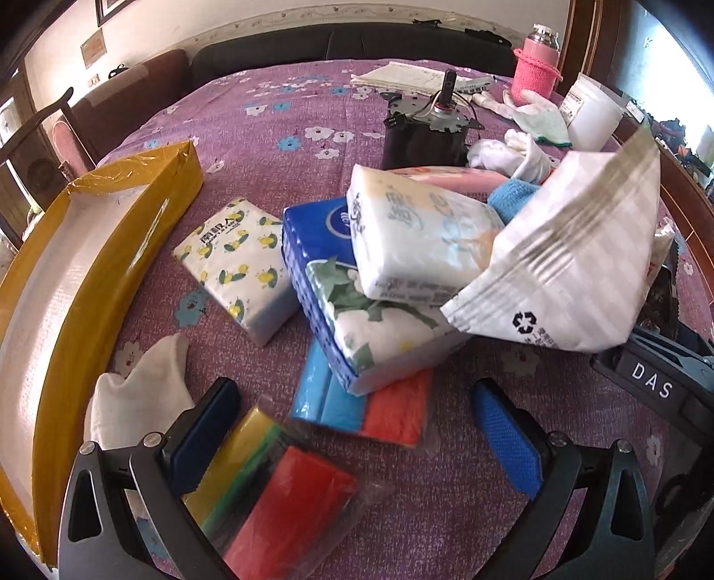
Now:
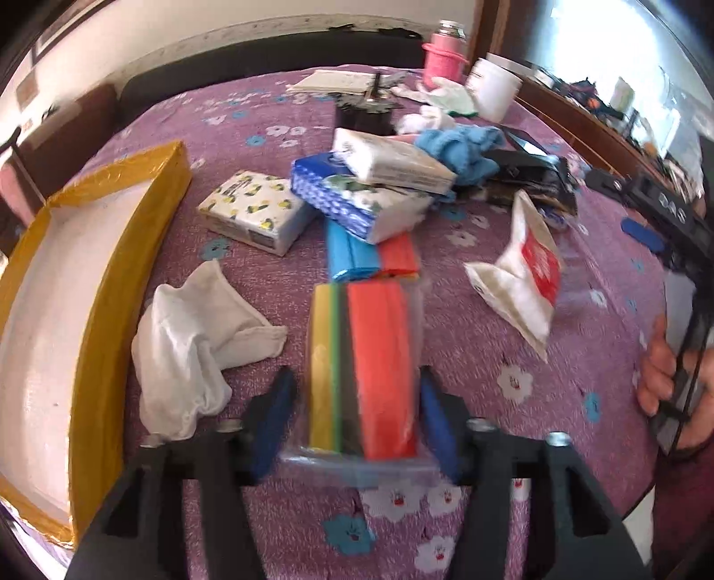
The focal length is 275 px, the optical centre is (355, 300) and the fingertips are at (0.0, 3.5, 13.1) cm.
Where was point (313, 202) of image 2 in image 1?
[296, 289]
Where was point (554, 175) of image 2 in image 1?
[666, 275]
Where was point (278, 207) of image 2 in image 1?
[256, 282]
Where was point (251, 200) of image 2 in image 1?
[228, 260]
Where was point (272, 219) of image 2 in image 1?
[244, 302]
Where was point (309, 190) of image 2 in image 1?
[293, 266]
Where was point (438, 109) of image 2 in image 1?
[528, 136]
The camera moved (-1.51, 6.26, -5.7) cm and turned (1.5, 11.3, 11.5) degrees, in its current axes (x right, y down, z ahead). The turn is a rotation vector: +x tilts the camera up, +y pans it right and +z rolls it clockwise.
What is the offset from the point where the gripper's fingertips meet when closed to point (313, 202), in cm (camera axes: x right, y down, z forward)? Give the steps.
Same point in image 1: (296, 289)
Lens distortion: small
Without the rotation = (296, 289) rotated by (-1.5, -11.3, -11.5) degrees = (236, 314)
Parallax in y = 314 − 202 = 112 px
Pixels from centre = 314 − 300 = 14 px
Depth = (focal length × move down − pixels from centre × move ahead) / parallax = (275 × 6.26 − 14 × (-5.7)) / 112 = (1721.5 − (-79.8)) / 112 = 1801.3 / 112 = 16.1 cm
Right of the camera ≈ -2.6 cm
Down from the camera ≈ -6.1 cm
Offset = (right, down, depth) − fingertips = (-2.6, -6.1, 16.1) − (0.0, 3.5, 13.1) = (-2.6, -9.6, 3.0) cm
Would closing now pinch that exact spot? no
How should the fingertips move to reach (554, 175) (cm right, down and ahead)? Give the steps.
Same point in image 1: (666, 275)
Lens distortion: too large to triangulate
Estimated depth ≈ 17.0 cm
Right of the camera ≈ 16.8 cm
Down from the camera ≈ -10.6 cm
Offset = (right, down, depth) − fingertips = (16.8, -10.6, 17.0) − (0.0, 3.5, 13.1) = (16.8, -14.1, 3.9) cm
Would closing now pinch that exact spot? no
